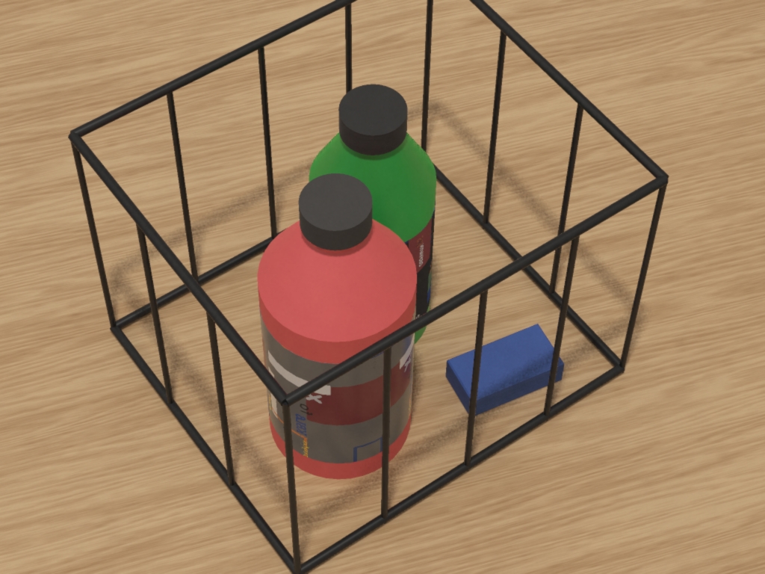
### Where along the depth axis is the block at (505, 369), counting from the camera? Reply in plain English.
The block at (505, 369) appears at a camera distance of 80.4 cm.

### how far the surface at (326, 446) from the block at (505, 369)
Reply in plain English.
The distance separating the surface at (326, 446) and the block at (505, 369) is roughly 10.1 cm.

### Do you think the bottle at (331, 318) or the surface at (9, 382) is closer to the camera? Reply in plain English.
Between the bottle at (331, 318) and the surface at (9, 382), the one closer to the camera is the bottle at (331, 318).

### What distance separates the surface at (326, 446) from the camera? Reply in plain English.
The range from the camera to the surface at (326, 446) is 76.1 cm.

### Give an estimate of the distance between the surface at (351, 258) and the bottle at (331, 318). Reply in plain English.
The direct distance between the surface at (351, 258) and the bottle at (331, 318) works out to 2.7 cm.

